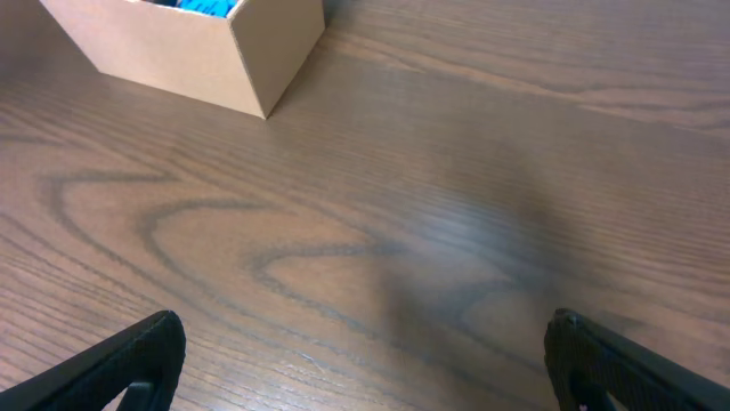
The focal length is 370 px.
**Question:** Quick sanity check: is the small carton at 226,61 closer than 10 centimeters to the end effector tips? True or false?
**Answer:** false

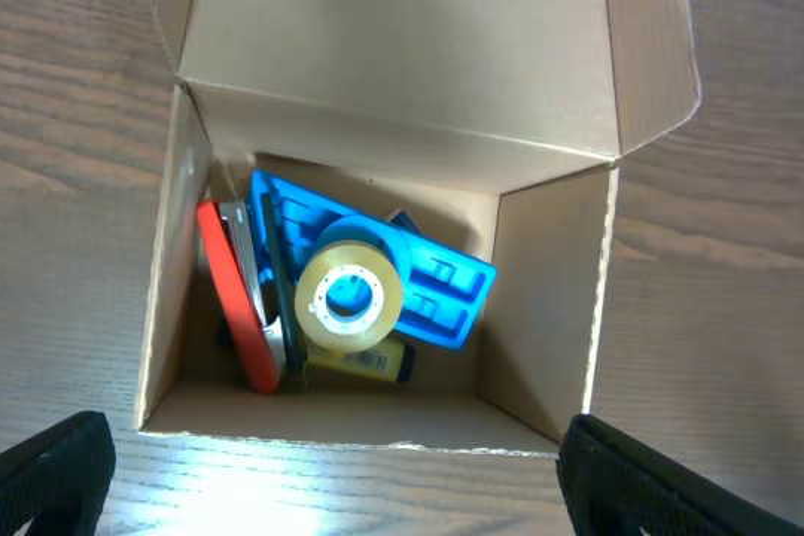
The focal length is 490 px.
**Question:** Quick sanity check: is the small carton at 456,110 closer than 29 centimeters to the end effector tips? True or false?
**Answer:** true

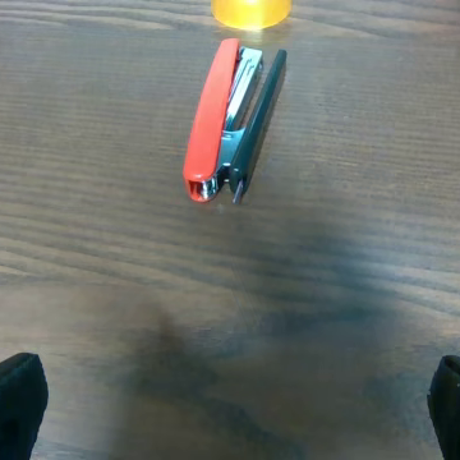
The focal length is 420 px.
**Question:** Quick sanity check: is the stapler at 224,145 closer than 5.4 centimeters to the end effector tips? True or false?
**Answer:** false

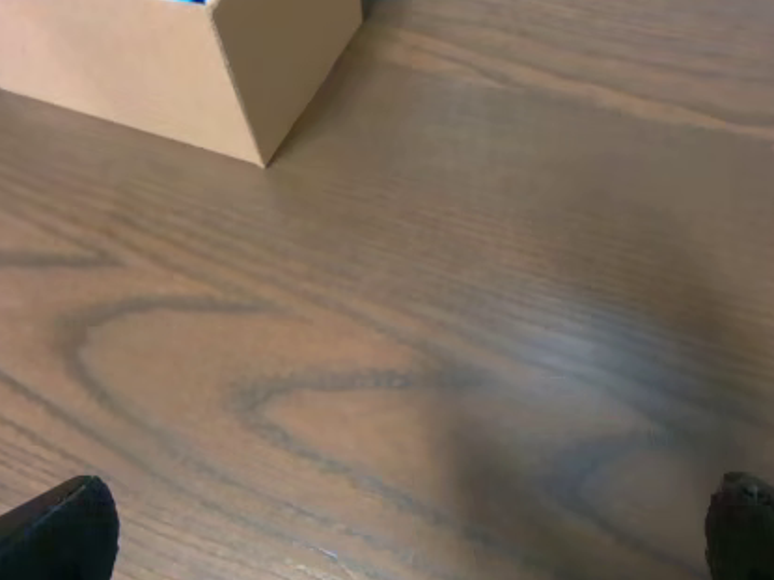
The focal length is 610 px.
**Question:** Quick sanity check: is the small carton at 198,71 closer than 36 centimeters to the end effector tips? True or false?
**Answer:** true

